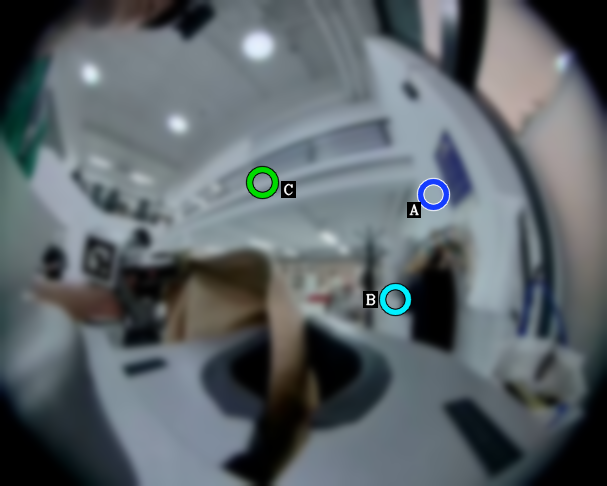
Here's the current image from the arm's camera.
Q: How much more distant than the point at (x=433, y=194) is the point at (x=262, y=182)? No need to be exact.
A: 1.3 meters
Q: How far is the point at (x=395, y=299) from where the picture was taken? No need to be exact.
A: 1.3 meters
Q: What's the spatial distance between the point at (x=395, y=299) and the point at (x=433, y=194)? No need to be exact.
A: 1.1 meters
